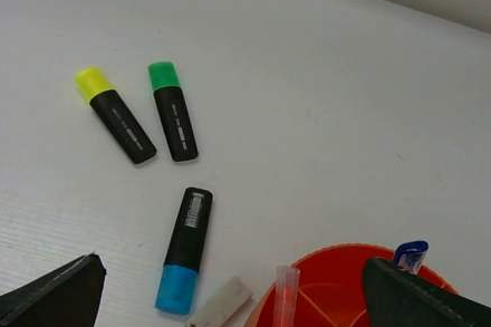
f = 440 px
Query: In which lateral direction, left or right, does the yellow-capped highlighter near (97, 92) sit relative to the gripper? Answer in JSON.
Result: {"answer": "left"}
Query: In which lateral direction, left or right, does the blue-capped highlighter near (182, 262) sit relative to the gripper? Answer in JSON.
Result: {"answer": "left"}
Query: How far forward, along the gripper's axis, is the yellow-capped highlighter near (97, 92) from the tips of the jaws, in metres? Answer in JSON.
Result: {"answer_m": 0.248}
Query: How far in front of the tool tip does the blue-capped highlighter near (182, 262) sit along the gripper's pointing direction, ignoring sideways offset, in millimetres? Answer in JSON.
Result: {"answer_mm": 101}
